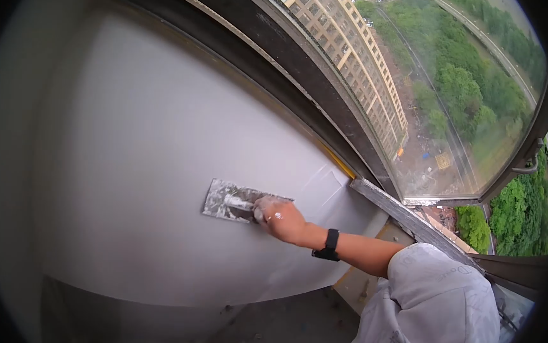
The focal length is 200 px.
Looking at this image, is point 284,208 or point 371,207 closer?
point 284,208

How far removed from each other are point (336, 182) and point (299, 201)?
147mm

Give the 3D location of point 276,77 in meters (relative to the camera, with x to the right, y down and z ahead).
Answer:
(0.006, -0.163, 0.312)

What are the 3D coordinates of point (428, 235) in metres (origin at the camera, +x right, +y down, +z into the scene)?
(0.422, 0.175, 0.386)

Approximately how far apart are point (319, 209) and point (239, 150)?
1.196ft

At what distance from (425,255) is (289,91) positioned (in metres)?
0.381

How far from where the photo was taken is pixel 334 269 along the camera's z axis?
1.060 meters

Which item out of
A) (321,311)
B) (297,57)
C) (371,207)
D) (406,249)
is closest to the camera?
(297,57)

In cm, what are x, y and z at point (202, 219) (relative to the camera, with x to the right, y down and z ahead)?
(-14.9, 10.1, 38.5)

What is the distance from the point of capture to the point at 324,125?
1.373 feet

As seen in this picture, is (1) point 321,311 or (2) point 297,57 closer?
(2) point 297,57

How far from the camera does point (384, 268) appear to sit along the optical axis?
0.324 metres

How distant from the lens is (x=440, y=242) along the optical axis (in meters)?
0.353

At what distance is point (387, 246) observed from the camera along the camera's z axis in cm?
31.9

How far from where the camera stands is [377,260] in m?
0.328

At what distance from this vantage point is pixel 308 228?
1.313 feet

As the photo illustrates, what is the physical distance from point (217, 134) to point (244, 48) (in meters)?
0.161

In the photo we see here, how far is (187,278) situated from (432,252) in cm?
56.3

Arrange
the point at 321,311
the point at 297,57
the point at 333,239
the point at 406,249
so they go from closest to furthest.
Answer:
the point at 297,57
the point at 406,249
the point at 333,239
the point at 321,311

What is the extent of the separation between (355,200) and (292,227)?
0.474 m

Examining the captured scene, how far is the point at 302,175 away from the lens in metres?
0.510

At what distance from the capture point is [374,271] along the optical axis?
0.337m
